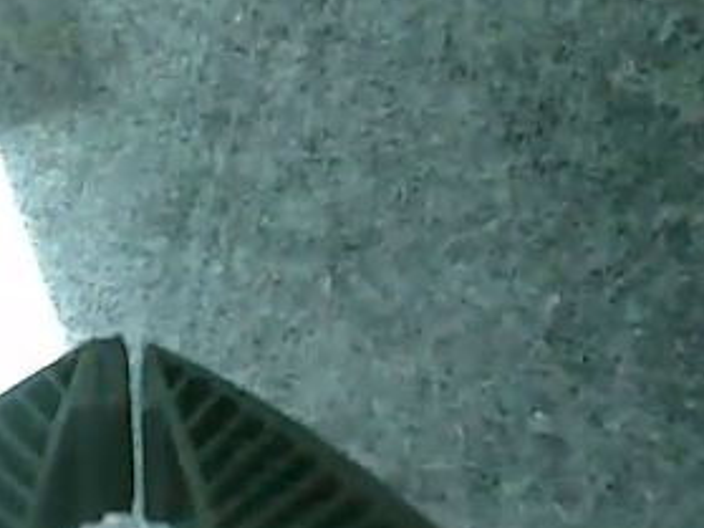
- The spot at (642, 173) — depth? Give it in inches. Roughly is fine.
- 11 in
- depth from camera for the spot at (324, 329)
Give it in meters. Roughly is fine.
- 0.28 m
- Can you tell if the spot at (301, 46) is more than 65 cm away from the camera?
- no
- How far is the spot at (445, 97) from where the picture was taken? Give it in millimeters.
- 284 mm
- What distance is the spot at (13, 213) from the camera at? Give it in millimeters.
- 277 mm
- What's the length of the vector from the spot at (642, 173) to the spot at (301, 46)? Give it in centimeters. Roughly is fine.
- 9 cm
